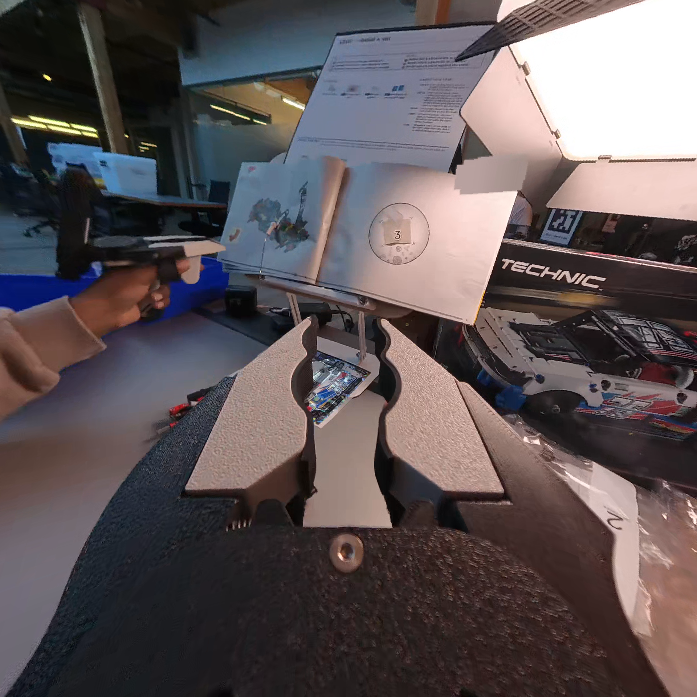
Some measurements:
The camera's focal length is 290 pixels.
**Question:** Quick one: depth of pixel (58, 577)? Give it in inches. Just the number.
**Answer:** 9

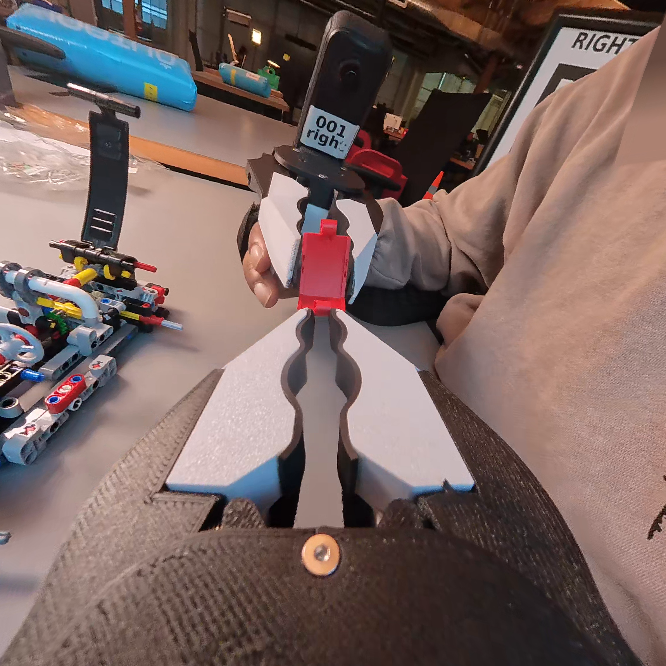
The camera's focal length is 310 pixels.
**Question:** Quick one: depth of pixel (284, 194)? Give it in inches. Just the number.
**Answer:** 8

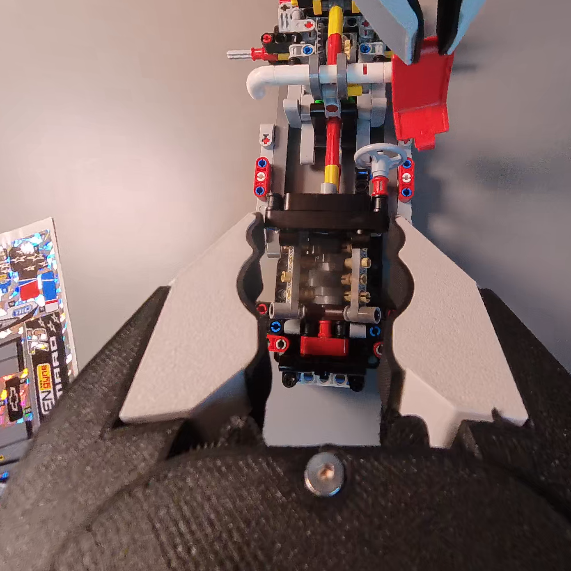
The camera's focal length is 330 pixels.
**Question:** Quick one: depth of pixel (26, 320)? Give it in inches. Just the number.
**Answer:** 9

